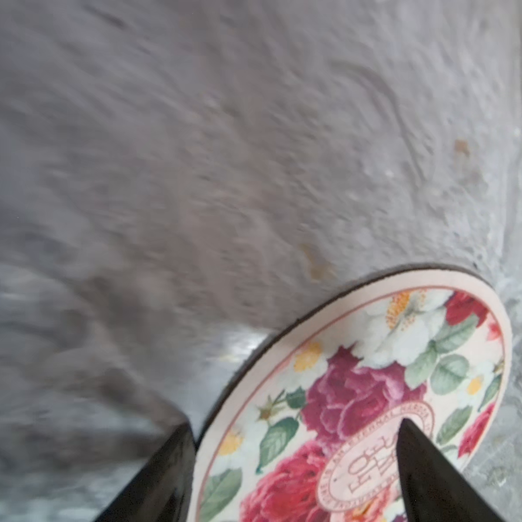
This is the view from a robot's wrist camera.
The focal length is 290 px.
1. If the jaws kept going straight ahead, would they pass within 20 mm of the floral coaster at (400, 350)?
no
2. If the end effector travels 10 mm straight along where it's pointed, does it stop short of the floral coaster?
yes
